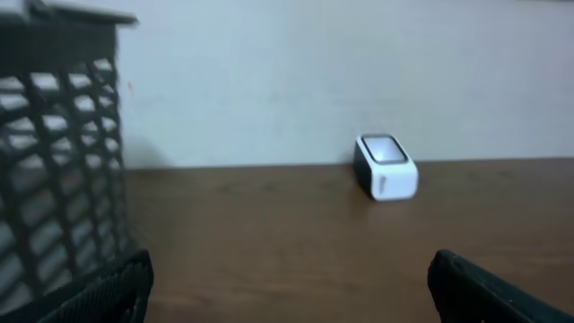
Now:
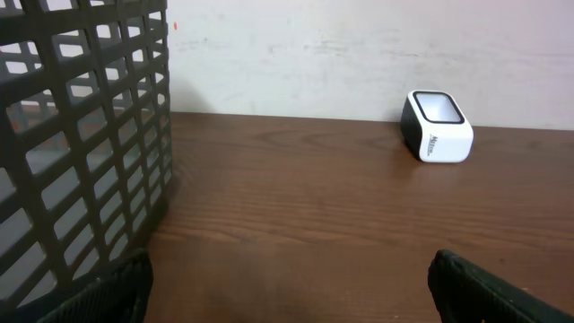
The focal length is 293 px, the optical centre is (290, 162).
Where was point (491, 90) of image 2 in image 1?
[428, 130]
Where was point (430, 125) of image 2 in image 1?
[378, 165]
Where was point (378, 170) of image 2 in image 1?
[335, 212]
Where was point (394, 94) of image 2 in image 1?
[345, 139]
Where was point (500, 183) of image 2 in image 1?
[446, 215]
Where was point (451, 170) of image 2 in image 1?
[402, 207]
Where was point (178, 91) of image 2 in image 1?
[135, 147]
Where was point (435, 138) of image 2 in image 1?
[384, 178]
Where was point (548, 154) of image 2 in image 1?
[483, 184]
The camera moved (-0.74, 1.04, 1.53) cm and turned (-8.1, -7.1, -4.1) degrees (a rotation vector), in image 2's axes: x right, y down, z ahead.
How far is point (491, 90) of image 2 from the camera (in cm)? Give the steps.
Match in image 1: (428, 130)
Lens distortion: small
Corrected for the turn = (428, 130) rotated by (8.1, 7.1, 4.1) degrees = (483, 96)
Shift in x = 483 - 491 = -8 px, too small to triangulate
Depth ≈ 59.6 cm
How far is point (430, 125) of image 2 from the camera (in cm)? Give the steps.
Match in image 1: (378, 165)
Lens distortion: small
Corrected for the turn = (378, 165) rotated by (8.1, 7.1, 4.1) degrees = (421, 131)
Shift in x = 421 - 430 = -9 px, too small to triangulate
Depth ≈ 46.7 cm
